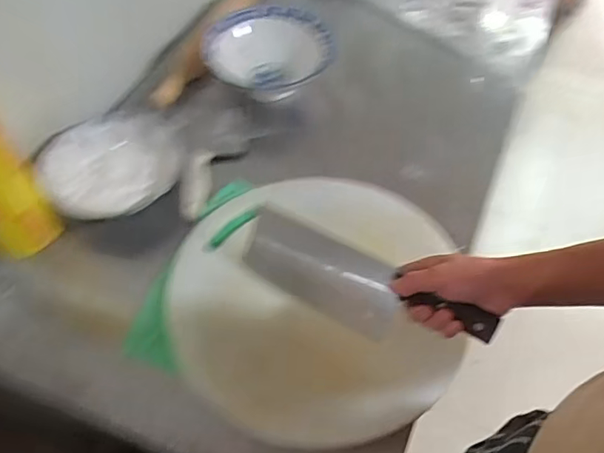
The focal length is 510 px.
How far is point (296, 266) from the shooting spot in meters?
0.87

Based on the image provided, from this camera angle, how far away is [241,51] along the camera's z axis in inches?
34.93

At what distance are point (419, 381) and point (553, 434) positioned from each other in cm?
21.2

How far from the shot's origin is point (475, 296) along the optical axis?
51.1 centimetres

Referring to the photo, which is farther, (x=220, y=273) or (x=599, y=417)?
(x=220, y=273)

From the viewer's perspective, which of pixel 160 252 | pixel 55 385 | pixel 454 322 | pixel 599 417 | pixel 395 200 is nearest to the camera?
pixel 599 417

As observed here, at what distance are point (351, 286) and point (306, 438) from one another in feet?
1.25

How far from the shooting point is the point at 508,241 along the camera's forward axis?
221.1cm

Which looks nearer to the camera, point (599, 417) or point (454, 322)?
point (599, 417)

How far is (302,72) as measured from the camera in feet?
2.94

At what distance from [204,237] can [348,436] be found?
1.057 ft

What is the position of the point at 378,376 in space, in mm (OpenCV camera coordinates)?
(89, 174, 568)

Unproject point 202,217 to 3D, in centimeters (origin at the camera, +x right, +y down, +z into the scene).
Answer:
(-13.7, -0.9, 72.4)

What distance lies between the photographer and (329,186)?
29.14 inches

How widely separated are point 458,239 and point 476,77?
0.37 m

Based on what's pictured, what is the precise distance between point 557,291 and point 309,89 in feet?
1.66

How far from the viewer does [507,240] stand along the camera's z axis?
2.22 meters

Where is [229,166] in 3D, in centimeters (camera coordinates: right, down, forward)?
(-10.9, -8.7, 79.8)

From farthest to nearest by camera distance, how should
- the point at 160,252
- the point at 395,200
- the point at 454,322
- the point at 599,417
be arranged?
the point at 160,252 > the point at 395,200 > the point at 454,322 > the point at 599,417

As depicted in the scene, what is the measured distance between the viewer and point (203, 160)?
784 mm

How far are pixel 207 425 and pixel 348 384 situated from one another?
0.16 metres

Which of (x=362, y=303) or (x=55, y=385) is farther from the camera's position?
(x=362, y=303)

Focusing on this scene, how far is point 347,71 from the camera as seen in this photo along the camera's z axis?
863 mm
